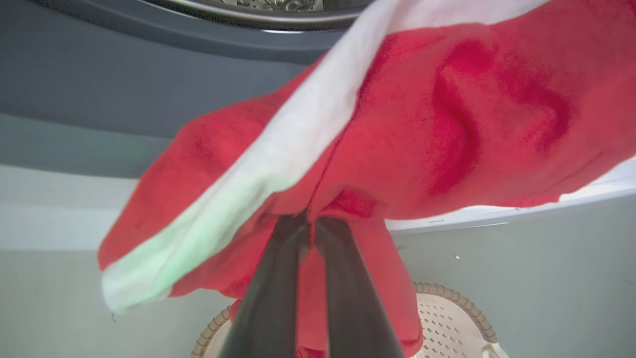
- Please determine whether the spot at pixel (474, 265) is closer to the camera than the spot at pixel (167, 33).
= no
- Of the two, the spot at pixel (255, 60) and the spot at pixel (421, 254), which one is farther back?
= spot at pixel (421, 254)
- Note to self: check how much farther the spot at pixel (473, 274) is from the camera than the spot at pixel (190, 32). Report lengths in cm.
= 28.1
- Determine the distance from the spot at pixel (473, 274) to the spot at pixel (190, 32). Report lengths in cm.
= 49.6
